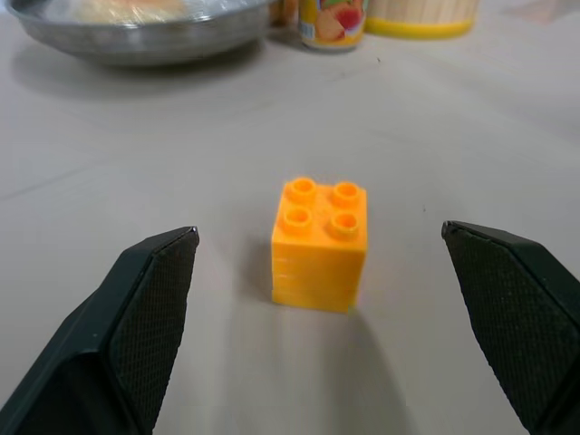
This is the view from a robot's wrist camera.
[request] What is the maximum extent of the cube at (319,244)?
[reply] Around 4.6 cm, longest side.
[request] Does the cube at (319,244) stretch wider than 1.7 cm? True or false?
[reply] True.
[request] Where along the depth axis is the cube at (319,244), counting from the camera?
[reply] Roughly 11.5 cm from the viewpoint.
